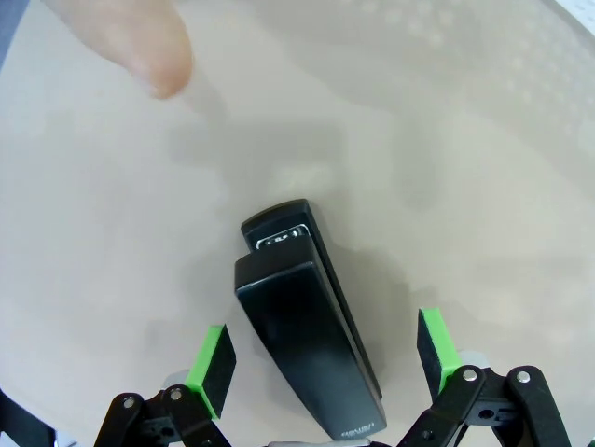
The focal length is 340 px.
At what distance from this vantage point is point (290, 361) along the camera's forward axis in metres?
0.111

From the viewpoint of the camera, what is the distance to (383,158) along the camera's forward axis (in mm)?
151

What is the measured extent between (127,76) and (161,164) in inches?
1.94

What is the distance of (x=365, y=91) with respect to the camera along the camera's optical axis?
145 mm

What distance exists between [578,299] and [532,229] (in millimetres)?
76

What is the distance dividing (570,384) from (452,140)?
0.730 feet

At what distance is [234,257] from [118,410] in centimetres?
9.0

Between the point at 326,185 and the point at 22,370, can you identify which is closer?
the point at 326,185

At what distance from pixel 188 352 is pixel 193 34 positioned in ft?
0.535

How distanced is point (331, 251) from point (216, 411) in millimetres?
88

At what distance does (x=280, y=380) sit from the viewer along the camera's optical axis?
174 mm

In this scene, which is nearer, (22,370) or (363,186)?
(363,186)

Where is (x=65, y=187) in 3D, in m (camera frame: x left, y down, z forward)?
(0.124, -0.020, 0.151)

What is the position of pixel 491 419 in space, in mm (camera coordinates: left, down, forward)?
(-60, 61, 81)

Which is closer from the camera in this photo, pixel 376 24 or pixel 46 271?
pixel 376 24

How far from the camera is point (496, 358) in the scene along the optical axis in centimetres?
17.4

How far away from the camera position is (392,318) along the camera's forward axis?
16.7 centimetres

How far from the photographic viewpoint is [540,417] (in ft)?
0.203

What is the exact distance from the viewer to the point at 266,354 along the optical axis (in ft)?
0.557

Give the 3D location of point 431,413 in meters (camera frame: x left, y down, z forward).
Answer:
(-0.035, 0.050, 0.075)

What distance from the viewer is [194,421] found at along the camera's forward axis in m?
0.081
